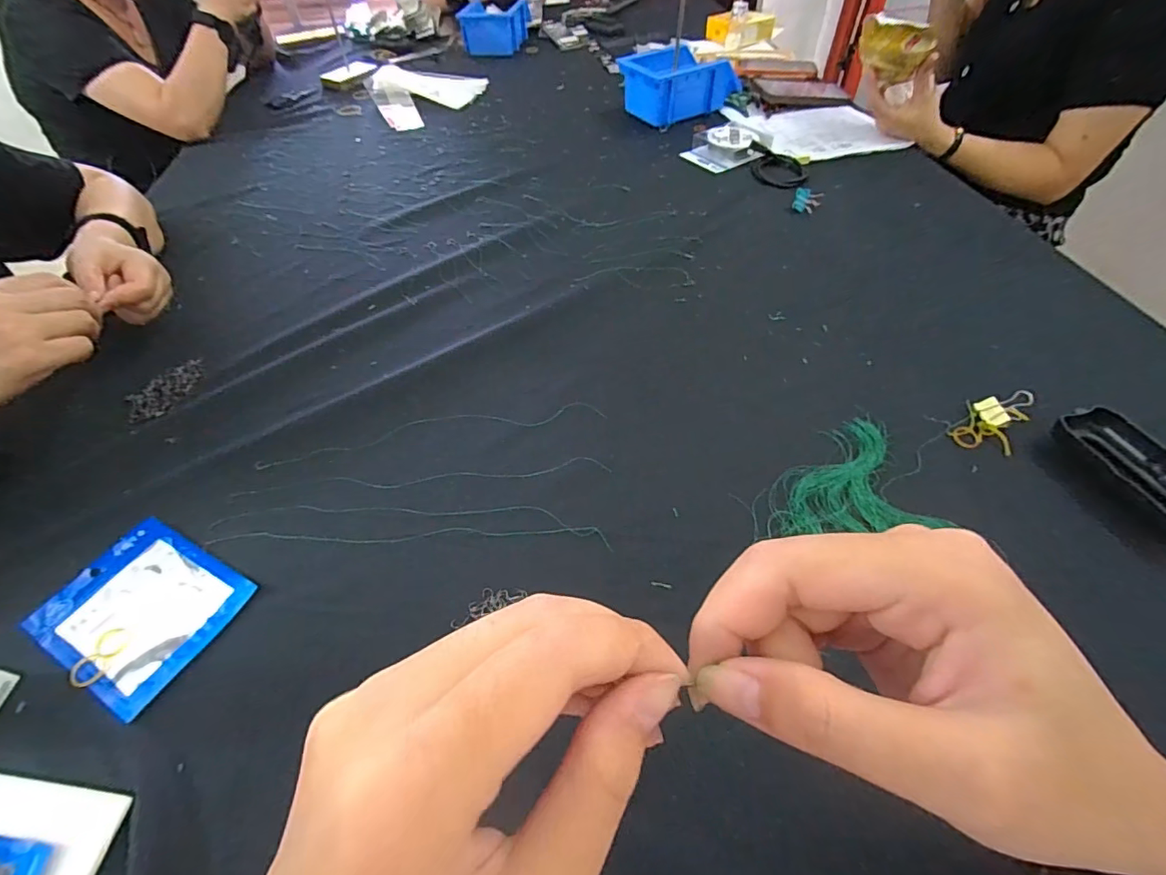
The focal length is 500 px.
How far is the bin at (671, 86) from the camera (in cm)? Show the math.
Edge pixels: (623, 105), (739, 77)
Physical size ≈ 20.7 cm
Size in the image = √((739 − 623)² + (105 − 77)²) = 119 px
Depth = focal length × physical size / size in the image = 500 × 20.7 / 119 = 87.0 cm
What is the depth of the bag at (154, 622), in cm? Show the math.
Edge pixels: (202, 548), (70, 682)
Physical size ≈ 13.5 cm
Size in the image = √((202 − 70)² + (682 − 548)²) = 188 px
Depth = focal length × physical size / size in the image = 500 × 13.5 / 188 = 35.9 cm
